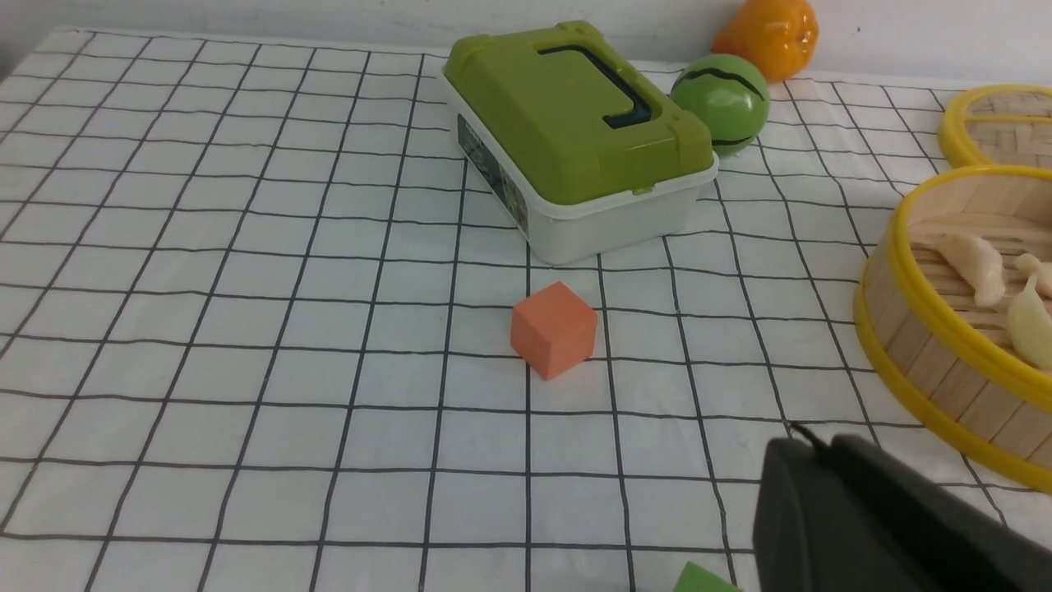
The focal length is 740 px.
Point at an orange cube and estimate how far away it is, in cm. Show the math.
Position in the image: (554, 329)
Edge pixels: (518, 353), (590, 307)
Apparent size = sqrt((590 - 518)^2 + (353 - 307)^2) = 85 px
Actual size ≈ 5.0 cm
Distance = focal length * actual size / apparent size = 740 * 5.0 / 85 = 43.5 cm
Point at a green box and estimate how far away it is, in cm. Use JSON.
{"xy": [575, 131], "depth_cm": 44.7}
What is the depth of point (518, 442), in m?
0.397
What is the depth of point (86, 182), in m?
0.525
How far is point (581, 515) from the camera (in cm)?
36.9
